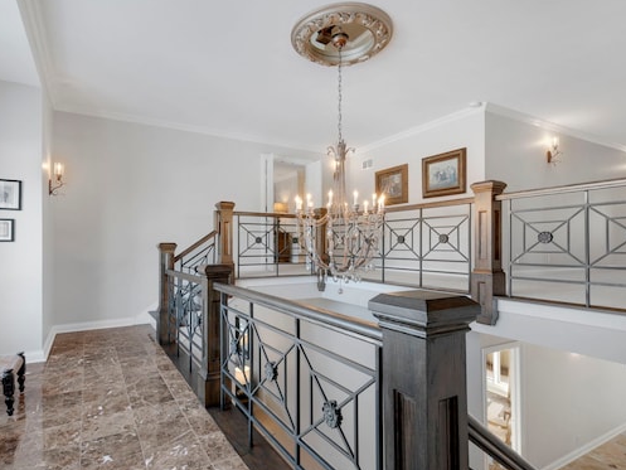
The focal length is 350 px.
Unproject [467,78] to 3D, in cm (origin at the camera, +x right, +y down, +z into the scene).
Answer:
(174, -177, 414)

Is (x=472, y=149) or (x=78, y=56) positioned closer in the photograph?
(x=78, y=56)

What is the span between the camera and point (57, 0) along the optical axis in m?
2.58

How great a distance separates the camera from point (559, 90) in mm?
4499

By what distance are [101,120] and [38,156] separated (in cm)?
157

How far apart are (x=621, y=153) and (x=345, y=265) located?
699 centimetres

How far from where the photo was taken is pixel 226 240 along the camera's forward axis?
167 inches

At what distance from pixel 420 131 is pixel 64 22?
15.5 ft

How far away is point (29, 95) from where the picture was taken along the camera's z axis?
3.32m

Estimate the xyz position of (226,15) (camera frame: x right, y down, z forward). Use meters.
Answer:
(-0.73, -1.80, 2.87)

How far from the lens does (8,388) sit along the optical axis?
2.15 m

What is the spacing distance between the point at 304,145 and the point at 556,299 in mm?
4649

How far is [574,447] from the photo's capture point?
5.61m

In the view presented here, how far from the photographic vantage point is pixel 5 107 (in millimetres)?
3222

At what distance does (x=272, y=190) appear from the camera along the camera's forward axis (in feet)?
20.0

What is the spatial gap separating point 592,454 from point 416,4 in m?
6.96

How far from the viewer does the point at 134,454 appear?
5.91 ft

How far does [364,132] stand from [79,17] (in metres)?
4.25

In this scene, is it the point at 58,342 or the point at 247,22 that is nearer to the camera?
the point at 247,22

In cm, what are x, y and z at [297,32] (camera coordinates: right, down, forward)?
(-14, -176, 306)

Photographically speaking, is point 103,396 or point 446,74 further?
point 446,74

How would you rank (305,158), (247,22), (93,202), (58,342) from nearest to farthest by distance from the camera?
(247,22), (58,342), (93,202), (305,158)

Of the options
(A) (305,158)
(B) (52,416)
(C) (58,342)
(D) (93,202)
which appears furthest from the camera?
(A) (305,158)
